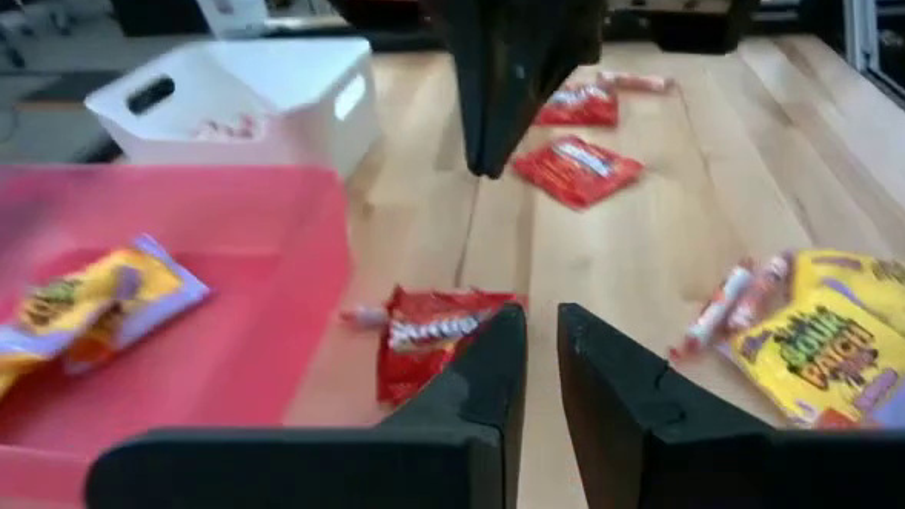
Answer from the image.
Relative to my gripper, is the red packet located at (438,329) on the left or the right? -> left
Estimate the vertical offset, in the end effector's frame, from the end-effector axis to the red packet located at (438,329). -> down: 8.1 cm
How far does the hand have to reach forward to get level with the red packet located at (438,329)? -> 13.5 cm
